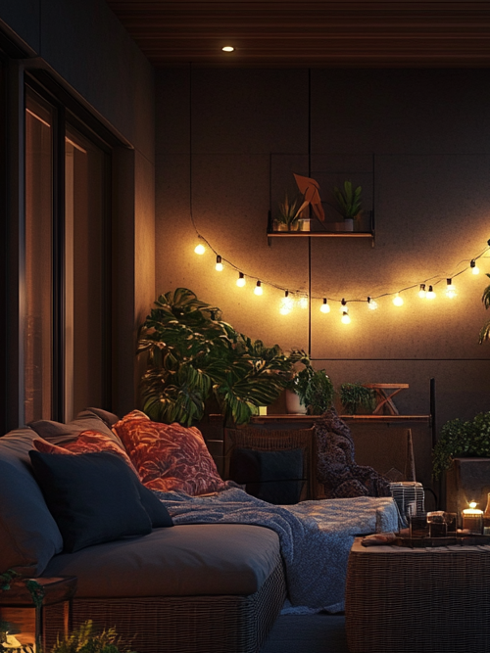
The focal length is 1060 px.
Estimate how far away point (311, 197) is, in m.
7.328
